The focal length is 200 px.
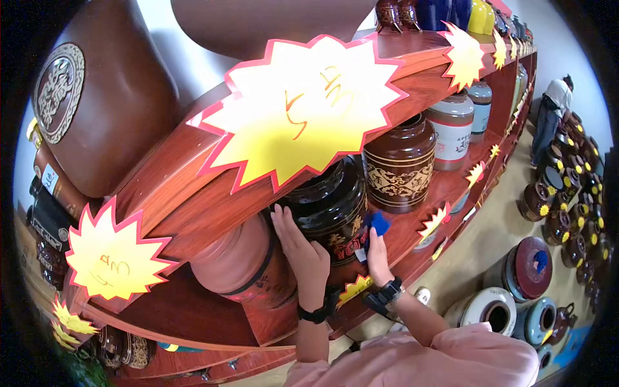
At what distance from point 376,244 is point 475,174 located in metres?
0.46

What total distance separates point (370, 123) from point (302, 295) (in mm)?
315

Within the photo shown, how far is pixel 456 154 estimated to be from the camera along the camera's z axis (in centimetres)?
49.0

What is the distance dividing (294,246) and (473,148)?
0.84m

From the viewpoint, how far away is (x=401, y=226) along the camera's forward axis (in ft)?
1.63

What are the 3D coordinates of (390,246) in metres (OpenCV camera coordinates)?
(0.187, 0.125, 0.470)

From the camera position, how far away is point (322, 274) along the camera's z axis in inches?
12.85

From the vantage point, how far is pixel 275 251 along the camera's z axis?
34.7cm

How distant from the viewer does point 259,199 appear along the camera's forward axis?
0.469 feet

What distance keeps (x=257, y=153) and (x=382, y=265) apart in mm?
363

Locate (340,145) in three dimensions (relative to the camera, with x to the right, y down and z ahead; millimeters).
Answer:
(18, -38, 145)

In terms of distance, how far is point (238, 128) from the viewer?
0.312 feet

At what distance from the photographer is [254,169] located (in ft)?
0.39

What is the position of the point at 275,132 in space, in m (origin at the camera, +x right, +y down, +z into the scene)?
(-0.024, -0.037, 0.109)

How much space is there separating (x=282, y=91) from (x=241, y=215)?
9.3 centimetres

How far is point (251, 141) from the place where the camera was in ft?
0.34

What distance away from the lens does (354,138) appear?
0.15 meters

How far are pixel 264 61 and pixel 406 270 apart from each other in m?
1.07
